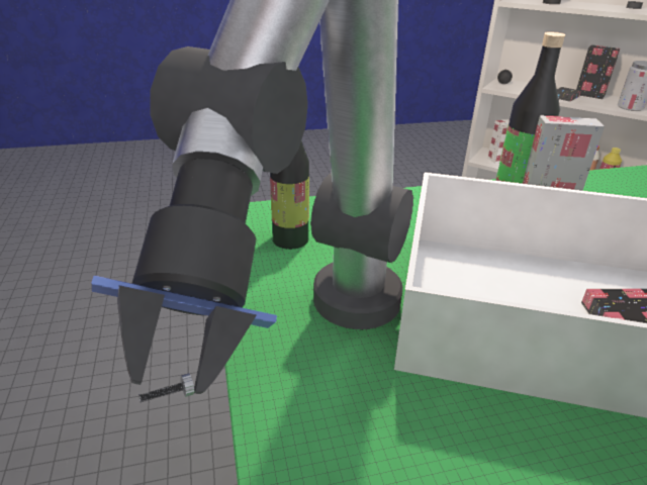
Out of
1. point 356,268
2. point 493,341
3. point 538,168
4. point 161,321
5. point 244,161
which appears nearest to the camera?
point 244,161

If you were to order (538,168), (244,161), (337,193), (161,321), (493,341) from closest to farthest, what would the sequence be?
1. (244,161)
2. (493,341)
3. (337,193)
4. (538,168)
5. (161,321)

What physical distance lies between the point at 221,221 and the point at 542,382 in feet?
1.330

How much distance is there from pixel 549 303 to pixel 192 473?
3.203 ft

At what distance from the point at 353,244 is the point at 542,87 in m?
0.462

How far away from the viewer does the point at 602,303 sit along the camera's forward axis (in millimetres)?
655

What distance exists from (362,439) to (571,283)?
41.9 cm

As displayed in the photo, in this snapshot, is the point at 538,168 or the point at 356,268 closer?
the point at 356,268

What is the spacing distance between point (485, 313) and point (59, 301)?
169.4 centimetres

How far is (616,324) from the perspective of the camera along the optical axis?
488 mm

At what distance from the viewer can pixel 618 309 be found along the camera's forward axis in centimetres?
64.5

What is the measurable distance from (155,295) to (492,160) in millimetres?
2001

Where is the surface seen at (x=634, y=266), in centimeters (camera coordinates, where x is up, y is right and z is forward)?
(-3.6, 47.4, 76.5)

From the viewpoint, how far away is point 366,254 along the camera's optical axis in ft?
1.976

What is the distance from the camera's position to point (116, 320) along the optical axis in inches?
67.32

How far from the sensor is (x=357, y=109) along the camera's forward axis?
481 mm

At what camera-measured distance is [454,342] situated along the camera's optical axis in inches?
21.53

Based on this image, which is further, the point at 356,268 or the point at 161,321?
the point at 161,321

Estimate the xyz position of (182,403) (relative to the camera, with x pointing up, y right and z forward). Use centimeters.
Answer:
(-45.8, -40.1, 142.5)

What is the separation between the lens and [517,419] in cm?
53.4

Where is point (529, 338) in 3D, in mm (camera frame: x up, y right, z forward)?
(-100, 214, 521)

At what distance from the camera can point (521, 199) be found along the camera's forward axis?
751 millimetres

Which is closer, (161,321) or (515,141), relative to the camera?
(515,141)
